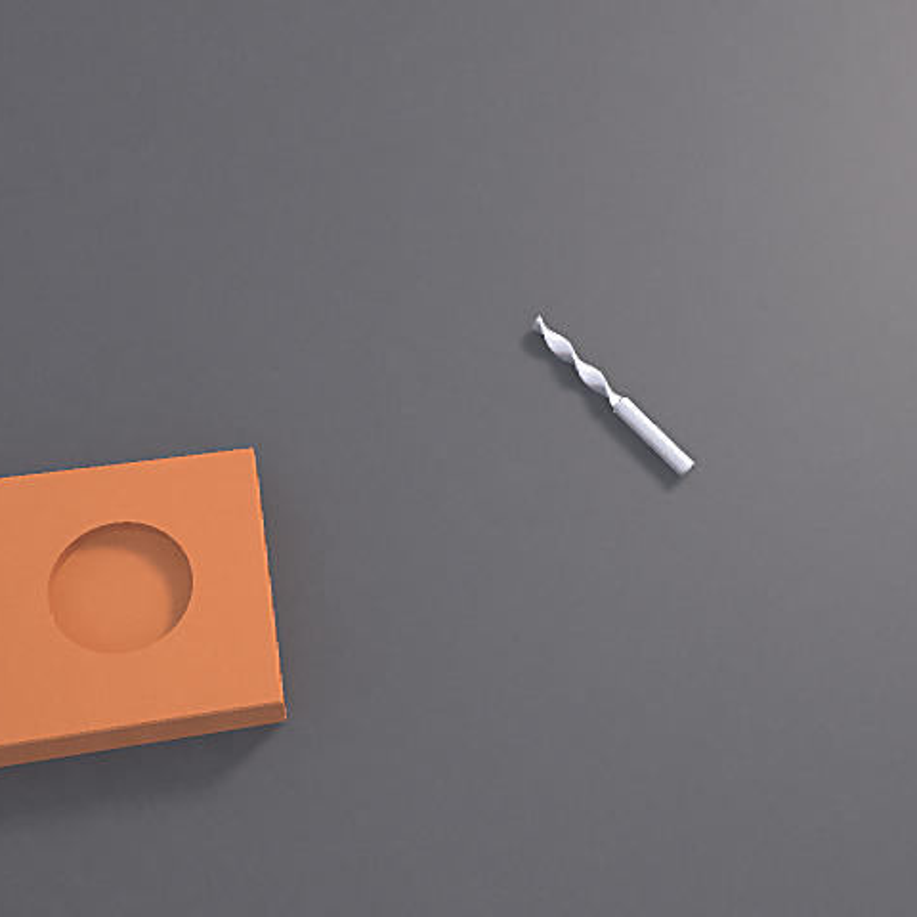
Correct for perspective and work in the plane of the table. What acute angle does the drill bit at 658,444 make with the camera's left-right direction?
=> approx. 48 deg
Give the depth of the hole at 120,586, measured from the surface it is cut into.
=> approx. 0.2 inches
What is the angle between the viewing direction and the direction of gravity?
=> approx. 26 deg
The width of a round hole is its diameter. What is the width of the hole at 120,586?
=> approx. 1.2 inches
